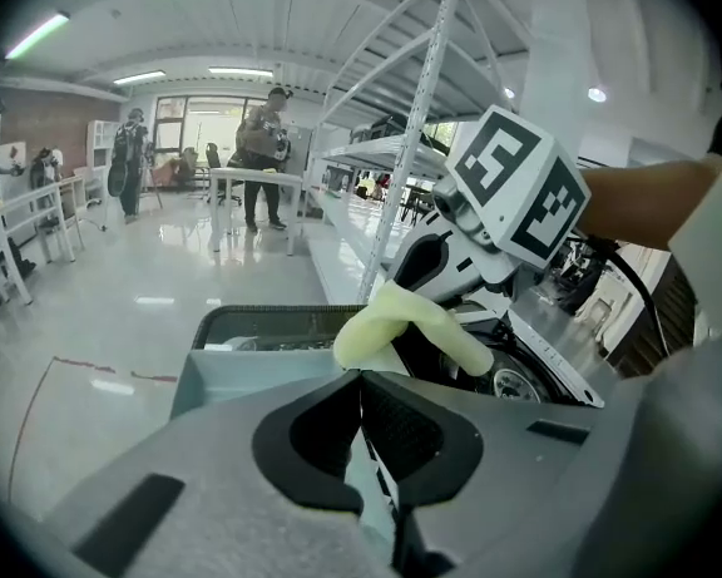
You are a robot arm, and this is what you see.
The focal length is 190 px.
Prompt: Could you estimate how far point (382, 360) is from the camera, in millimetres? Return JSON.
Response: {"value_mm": 163}

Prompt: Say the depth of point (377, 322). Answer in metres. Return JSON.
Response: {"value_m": 0.152}

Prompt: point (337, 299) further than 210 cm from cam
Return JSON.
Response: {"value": false}

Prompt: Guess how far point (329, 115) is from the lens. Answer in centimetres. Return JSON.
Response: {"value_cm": 139.0}

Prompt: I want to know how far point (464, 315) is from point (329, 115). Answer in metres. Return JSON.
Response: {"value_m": 2.095}

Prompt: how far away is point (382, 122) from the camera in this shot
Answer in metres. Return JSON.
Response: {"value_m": 0.824}

